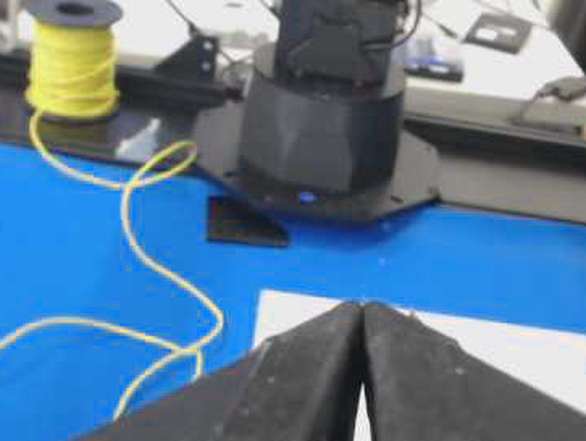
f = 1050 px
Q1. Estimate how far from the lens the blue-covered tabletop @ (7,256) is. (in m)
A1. 0.673

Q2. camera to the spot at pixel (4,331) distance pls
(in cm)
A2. 60.2

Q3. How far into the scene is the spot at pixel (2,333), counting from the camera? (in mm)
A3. 601

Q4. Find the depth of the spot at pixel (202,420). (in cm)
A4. 9.4

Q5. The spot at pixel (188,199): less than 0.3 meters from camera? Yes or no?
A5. No.

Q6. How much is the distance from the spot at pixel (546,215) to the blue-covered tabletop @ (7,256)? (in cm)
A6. 40.8

